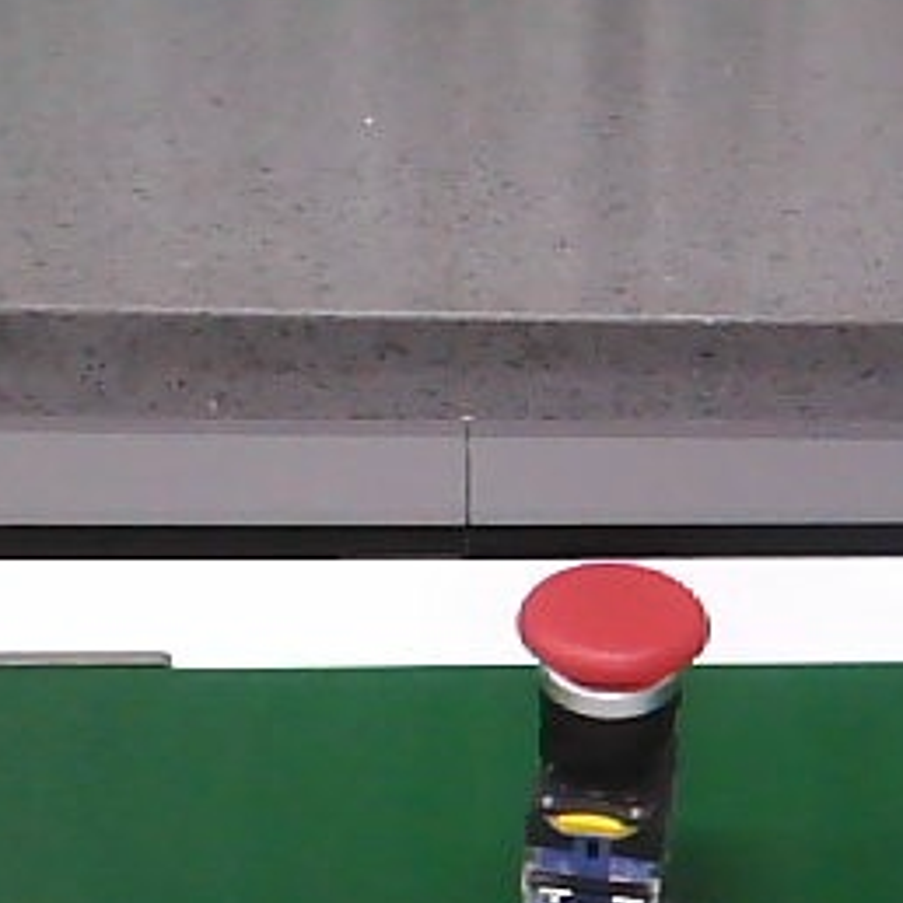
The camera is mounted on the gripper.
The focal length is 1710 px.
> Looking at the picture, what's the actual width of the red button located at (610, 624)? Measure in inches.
1.5
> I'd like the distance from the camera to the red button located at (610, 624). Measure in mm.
341
